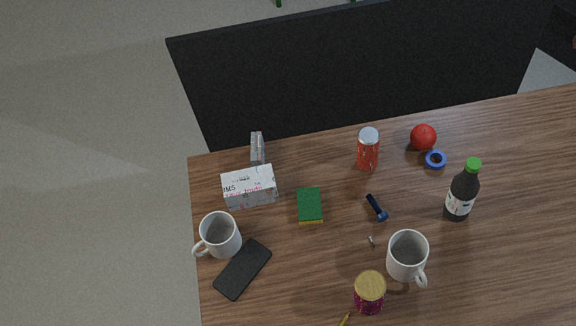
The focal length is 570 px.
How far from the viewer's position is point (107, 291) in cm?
224.4

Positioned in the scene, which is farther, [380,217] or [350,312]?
[380,217]

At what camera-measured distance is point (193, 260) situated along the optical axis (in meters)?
2.276

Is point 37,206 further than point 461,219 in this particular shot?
Yes

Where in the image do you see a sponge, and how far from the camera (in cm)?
(309,206), 137.5 cm

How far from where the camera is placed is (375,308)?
1.206 metres

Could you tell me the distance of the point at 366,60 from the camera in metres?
1.786

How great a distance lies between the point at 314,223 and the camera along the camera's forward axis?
137.4 centimetres

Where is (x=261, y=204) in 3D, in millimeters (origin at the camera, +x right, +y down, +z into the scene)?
(-67, 104, 1413)

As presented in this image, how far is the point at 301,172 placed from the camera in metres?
1.453

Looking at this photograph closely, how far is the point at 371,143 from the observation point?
1323 mm

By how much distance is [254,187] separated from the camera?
1.351m

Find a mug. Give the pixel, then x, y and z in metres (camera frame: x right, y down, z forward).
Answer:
[218, 233], at (-0.170, 0.173, 1.384)

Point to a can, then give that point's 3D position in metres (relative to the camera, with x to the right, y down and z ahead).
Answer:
[369, 292], at (0.167, 0.264, 1.159)

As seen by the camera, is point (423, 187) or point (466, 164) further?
point (423, 187)

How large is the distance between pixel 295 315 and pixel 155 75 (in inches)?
71.52

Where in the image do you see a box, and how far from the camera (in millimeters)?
[257,149], 1417 millimeters

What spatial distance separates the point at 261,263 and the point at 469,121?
2.143 feet

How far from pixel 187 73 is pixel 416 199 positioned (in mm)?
773

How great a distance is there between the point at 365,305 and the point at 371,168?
371 mm

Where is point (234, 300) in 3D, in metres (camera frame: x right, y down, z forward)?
(-0.123, 0.313, 1.294)
